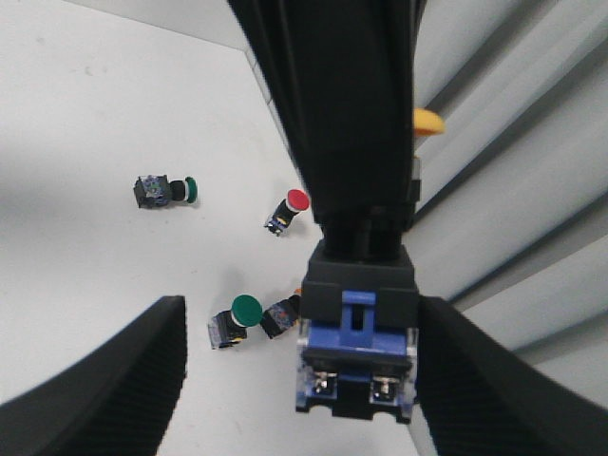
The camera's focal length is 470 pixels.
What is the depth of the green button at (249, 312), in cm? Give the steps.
Real span ≈ 3.9 cm
Edges: (235, 298), (259, 322)
Apparent span = √((259 − 235)² + (322 − 298)²) = 34 px
Depth = focal length × real span ÷ apparent span = 470 × 3.9 ÷ 34 = 53.9 cm
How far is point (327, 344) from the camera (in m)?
0.12
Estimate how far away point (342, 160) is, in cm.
10.6
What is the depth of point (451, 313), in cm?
10.3
